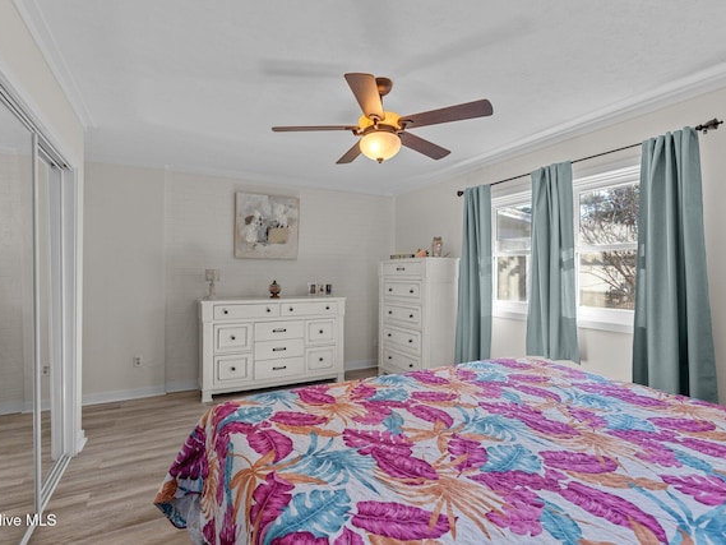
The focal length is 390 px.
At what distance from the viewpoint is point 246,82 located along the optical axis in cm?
234

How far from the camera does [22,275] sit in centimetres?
172

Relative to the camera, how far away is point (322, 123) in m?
2.97

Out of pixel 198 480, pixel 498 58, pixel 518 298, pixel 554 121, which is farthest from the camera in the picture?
pixel 518 298

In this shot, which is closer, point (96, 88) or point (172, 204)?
point (96, 88)

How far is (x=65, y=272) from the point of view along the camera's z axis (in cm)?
253

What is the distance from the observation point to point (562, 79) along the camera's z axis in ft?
7.78

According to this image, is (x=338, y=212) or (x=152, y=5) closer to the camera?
(x=152, y=5)

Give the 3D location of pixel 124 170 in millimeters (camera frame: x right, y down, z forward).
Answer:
(-2405, -1026, 3804)

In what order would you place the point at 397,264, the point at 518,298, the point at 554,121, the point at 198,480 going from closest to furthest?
the point at 198,480 < the point at 554,121 < the point at 518,298 < the point at 397,264

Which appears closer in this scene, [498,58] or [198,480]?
[198,480]

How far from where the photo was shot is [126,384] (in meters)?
3.81

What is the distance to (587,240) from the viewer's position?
10.5 ft

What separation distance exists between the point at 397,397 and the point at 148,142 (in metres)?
3.09

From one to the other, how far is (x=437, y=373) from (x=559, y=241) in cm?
166

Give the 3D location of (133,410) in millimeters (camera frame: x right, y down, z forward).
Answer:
(-2126, 1275, 3495)

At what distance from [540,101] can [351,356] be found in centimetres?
364

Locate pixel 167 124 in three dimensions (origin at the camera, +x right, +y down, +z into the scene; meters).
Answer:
(-1.53, -1.16, 2.97)

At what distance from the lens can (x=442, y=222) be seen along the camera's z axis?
4532mm

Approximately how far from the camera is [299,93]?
2478 mm

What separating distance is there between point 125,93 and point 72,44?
549mm

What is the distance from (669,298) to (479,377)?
1334mm

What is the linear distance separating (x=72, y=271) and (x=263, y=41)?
6.50ft
